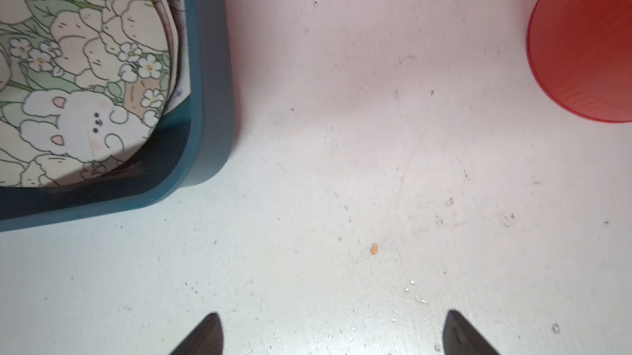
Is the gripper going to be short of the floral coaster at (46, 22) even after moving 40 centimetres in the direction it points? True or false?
false
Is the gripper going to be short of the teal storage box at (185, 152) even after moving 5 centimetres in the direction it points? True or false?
true
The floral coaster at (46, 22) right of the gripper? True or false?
false
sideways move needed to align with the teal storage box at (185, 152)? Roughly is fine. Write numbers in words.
left: ten centimetres
